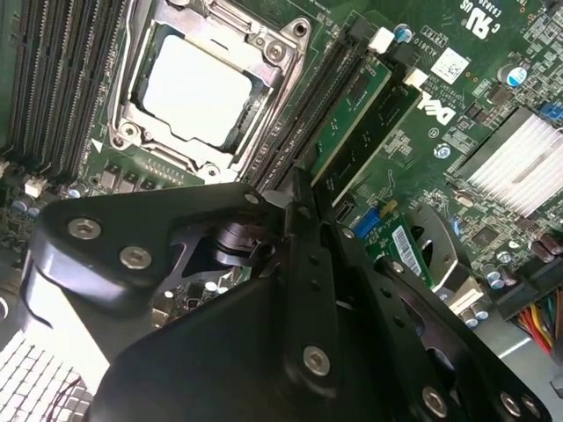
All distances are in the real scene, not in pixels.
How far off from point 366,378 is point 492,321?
0.693 feet

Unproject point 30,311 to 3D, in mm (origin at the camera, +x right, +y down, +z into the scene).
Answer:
(-57, 23, 78)

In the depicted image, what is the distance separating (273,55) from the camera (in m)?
0.155

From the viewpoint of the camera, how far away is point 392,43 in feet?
0.466

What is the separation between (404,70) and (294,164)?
0.069 metres

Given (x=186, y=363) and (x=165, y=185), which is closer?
(x=186, y=363)

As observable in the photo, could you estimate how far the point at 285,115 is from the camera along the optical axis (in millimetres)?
172

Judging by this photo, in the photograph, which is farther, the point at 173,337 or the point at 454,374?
the point at 454,374

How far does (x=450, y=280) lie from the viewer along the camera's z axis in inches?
5.40

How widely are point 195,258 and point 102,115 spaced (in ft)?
0.382

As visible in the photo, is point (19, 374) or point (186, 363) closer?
point (186, 363)

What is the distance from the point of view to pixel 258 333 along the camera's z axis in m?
0.073

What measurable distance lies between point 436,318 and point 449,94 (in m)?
0.111

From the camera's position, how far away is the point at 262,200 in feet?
0.405

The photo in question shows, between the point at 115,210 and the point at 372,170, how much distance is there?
0.139 metres

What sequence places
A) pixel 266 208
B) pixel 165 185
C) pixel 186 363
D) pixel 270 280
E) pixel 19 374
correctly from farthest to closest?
1. pixel 19 374
2. pixel 165 185
3. pixel 266 208
4. pixel 270 280
5. pixel 186 363

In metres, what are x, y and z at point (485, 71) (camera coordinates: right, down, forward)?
(0.094, -0.063, 0.158)

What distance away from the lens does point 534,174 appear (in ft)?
0.555

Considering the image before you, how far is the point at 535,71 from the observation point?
15.6 cm

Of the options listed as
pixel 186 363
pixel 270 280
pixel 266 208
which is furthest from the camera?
pixel 266 208

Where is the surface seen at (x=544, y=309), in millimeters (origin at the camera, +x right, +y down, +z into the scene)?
(154, 59, 201)

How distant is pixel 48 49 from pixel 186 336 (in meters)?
0.162

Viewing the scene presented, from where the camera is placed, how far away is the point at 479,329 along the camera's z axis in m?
0.243
